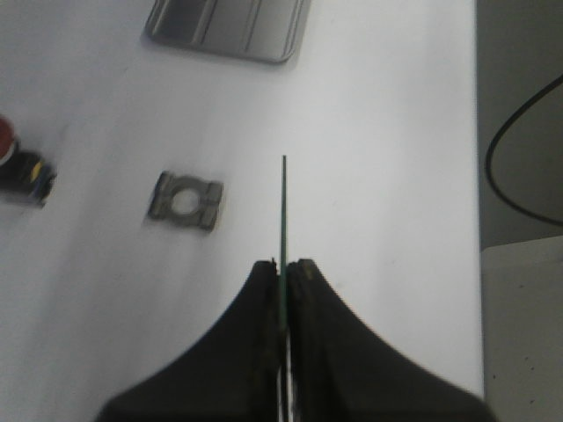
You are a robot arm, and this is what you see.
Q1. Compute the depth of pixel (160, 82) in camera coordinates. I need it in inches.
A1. 15.9 inches.

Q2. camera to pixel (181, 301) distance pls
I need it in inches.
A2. 12.7 inches.

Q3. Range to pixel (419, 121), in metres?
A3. 0.399 metres.

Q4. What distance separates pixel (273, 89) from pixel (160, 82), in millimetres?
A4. 105 millimetres.

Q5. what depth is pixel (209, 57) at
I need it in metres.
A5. 0.418 metres.

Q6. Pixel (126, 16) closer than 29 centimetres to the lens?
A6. No.

